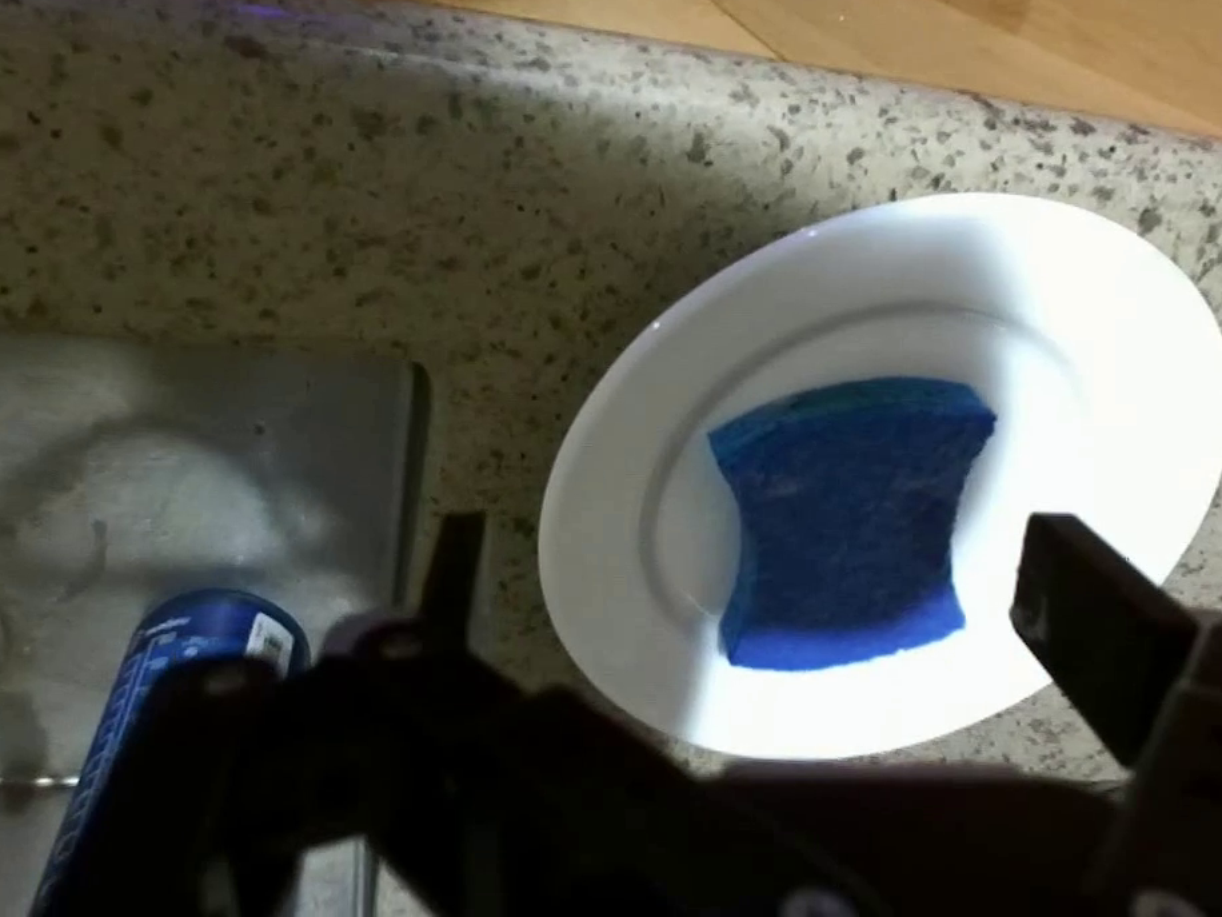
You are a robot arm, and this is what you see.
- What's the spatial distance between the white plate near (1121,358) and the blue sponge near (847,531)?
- ~3.8 inches
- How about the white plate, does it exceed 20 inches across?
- no
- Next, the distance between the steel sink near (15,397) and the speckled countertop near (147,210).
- ~9.8 inches
